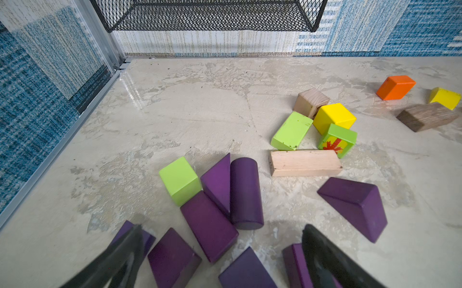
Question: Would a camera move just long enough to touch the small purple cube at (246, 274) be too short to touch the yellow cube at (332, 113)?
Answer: Yes

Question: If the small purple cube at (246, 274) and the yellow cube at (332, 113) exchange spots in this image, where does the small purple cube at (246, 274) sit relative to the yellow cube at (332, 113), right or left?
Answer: Right

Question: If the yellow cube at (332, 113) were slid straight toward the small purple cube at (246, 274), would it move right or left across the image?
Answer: Left

